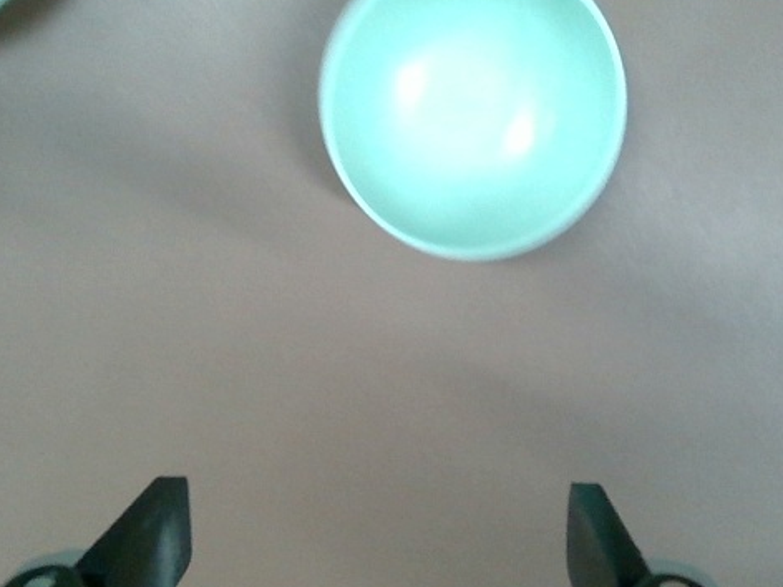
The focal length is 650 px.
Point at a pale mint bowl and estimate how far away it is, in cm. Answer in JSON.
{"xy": [473, 93], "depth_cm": 33.1}
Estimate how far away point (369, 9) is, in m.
0.28
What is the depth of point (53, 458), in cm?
38.3
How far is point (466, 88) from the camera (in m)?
0.33
